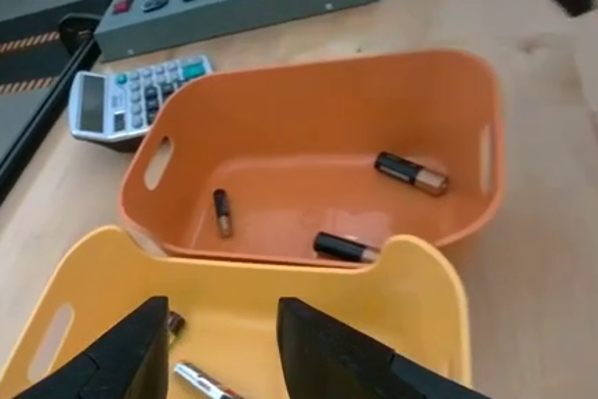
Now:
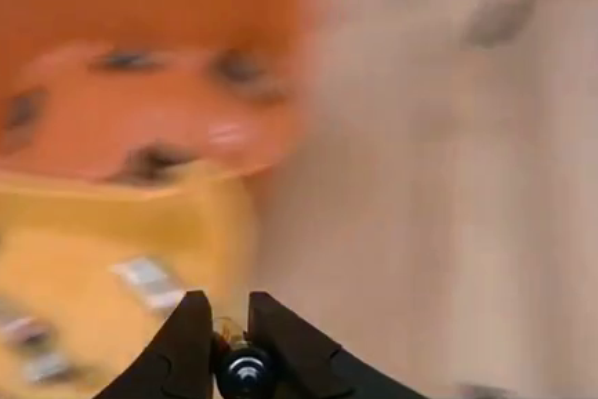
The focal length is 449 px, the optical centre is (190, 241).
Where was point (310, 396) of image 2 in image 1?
on the gripper
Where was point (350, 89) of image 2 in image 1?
[530, 171]
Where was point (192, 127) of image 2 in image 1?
[368, 217]
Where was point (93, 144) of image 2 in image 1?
[272, 236]
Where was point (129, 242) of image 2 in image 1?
hidden
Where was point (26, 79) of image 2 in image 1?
[206, 187]
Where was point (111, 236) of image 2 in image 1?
hidden
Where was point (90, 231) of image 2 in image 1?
hidden
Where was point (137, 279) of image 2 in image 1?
hidden
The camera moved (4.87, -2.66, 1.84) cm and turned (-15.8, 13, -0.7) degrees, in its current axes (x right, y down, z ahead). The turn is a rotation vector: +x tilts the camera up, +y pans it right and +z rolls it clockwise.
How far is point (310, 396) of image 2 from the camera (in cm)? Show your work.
Match in image 1: it moves with the camera, so can't triangulate
Depth by eye ~ 6.2 cm
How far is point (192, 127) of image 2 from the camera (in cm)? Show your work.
Match in image 1: (368, 217)
Lens distortion: small
With the camera's turn undone = (368, 217) rotated by (15.8, -13, 0.7) degrees = (265, 94)
Parallax in x = 265 - 192 = 73 px
Pixels from centre = 265 - 190 = 75 px
Depth = (focal length * move right - pixels from centre * move ahead) / parallax = (449 * 4.87 - 75 * 1.84) / 73 = (2186.63 - 138) / 73 = 2048.63 / 73 = 28.1 cm
